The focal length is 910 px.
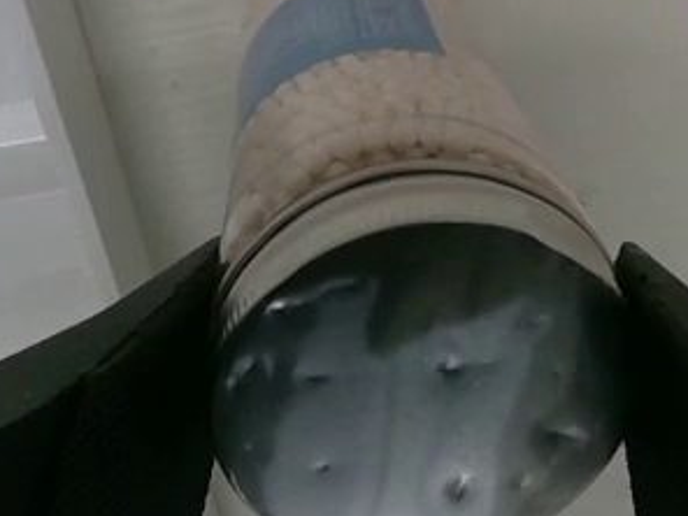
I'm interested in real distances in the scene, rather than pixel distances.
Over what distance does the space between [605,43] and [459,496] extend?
16.8 centimetres

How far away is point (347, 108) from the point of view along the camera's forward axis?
138 mm

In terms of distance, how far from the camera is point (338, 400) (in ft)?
0.374

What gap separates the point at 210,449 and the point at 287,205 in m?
0.038

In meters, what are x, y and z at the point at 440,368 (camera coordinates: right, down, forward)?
(0.012, 0.013, 0.112)

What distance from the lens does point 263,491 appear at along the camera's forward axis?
120 millimetres

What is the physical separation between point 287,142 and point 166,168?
0.129 metres

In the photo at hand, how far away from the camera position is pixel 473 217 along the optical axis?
10.8cm

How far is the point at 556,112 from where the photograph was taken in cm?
26.0

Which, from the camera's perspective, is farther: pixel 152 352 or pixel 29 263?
pixel 29 263

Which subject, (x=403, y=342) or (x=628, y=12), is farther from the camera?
(x=628, y=12)

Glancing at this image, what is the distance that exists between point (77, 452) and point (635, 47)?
0.207 metres

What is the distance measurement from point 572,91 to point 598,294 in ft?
0.510

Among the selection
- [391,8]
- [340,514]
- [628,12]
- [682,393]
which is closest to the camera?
[682,393]

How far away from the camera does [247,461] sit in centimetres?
11.8

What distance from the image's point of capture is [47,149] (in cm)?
24.9

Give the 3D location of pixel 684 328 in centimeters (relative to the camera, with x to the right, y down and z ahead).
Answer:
(3.9, 0.8, 10.3)

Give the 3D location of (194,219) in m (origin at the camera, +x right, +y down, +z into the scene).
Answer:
(-0.042, -0.012, 0.269)

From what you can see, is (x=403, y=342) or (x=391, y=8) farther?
(x=391, y=8)

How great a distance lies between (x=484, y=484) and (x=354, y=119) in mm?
55

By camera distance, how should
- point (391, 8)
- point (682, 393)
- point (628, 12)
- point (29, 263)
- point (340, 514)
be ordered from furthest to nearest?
point (29, 263) > point (628, 12) > point (391, 8) > point (340, 514) > point (682, 393)

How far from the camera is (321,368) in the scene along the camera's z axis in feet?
0.368

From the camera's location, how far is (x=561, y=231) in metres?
0.114
